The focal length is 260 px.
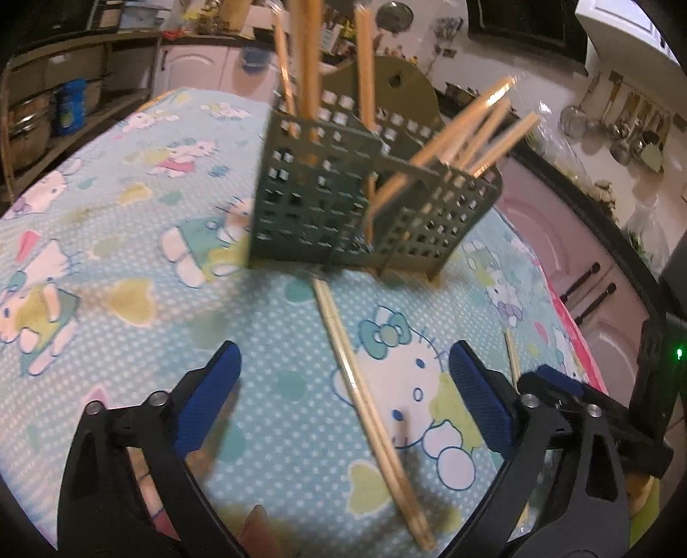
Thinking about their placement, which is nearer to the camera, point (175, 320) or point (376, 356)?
point (175, 320)

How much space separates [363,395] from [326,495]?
6.2 cm

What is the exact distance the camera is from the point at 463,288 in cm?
25.2

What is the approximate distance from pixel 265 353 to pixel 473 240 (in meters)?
0.31

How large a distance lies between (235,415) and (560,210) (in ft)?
2.18

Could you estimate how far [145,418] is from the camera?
0.05 metres

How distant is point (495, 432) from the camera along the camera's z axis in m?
0.07

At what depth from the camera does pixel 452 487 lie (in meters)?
0.11

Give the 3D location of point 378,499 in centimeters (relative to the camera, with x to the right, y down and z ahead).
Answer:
(1.8, 11.7, 9.9)

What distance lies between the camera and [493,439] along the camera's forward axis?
6.6 cm

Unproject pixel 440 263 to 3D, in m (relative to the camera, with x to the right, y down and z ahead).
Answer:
(0.091, -0.010, 0.235)

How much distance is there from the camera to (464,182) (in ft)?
0.55

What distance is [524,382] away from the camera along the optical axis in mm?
142

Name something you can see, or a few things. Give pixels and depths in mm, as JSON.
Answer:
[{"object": "green perforated utensil holder", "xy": [343, 201], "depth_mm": 162}, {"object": "blue Hello Kitty cloth", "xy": [128, 240], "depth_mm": 147}]

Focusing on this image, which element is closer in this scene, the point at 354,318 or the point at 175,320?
the point at 175,320

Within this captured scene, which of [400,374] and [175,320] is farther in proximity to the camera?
[400,374]

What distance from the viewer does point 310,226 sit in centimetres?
17.3

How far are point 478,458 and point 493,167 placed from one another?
0.22 meters
